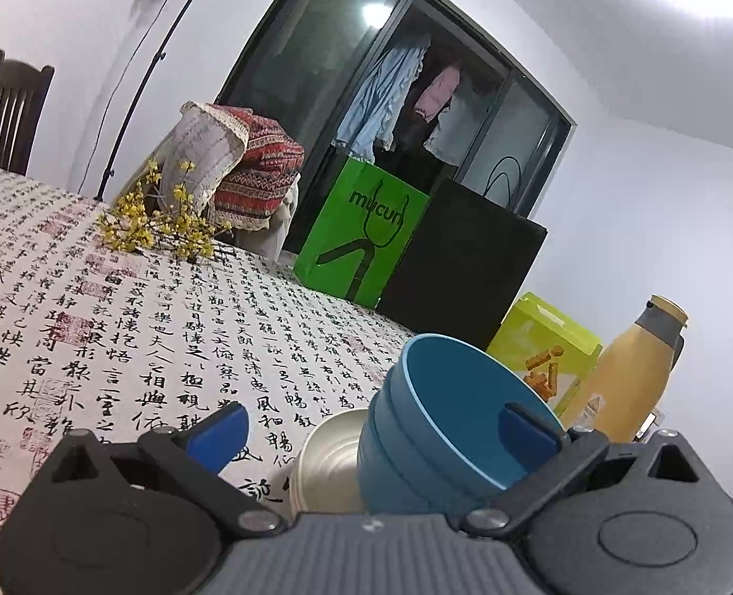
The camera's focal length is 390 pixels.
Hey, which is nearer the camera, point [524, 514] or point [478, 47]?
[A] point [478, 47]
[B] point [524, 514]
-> [B]
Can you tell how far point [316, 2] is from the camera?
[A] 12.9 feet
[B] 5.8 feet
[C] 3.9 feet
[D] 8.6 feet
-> [B]
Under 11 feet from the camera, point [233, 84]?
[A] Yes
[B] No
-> [A]
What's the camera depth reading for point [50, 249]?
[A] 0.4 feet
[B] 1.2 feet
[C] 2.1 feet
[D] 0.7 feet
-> [B]
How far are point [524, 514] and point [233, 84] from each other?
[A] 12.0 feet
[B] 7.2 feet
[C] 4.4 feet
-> [B]
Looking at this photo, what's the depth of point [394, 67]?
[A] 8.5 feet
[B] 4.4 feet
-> [A]
